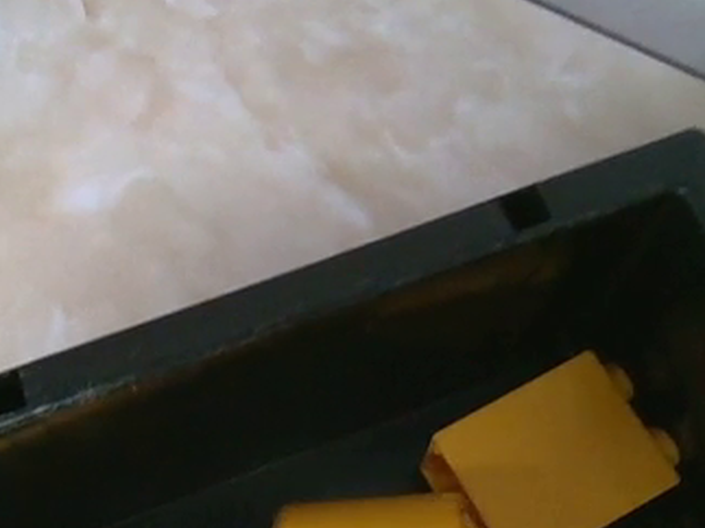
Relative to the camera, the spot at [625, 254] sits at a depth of 16.8 cm.
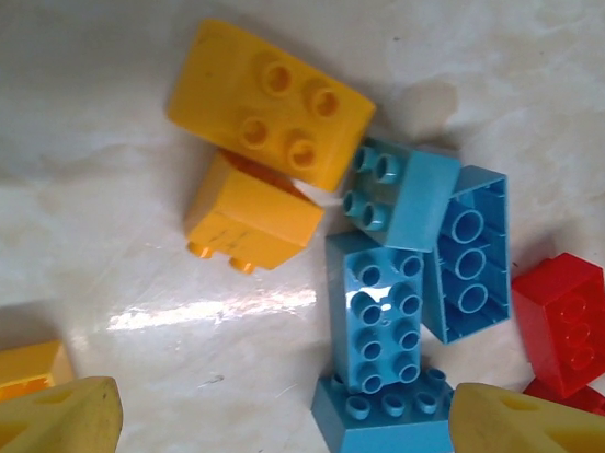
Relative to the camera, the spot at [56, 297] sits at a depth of 14.3 cm.
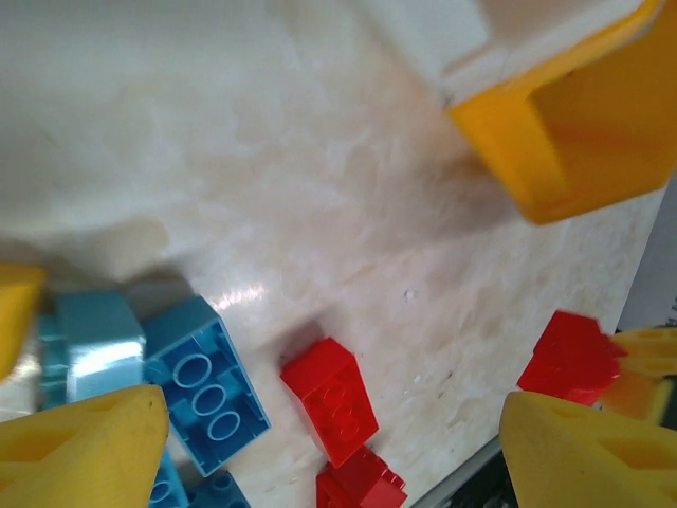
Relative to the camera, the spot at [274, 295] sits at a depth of 18.1 cm.
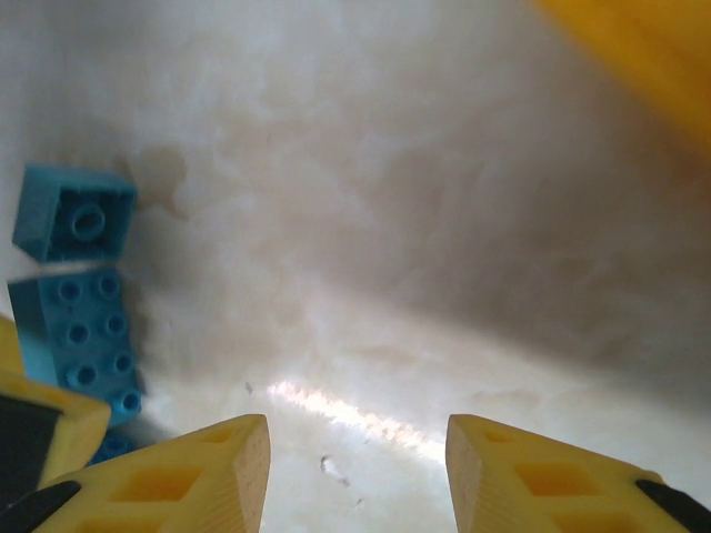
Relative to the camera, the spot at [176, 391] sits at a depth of 17.7 cm.
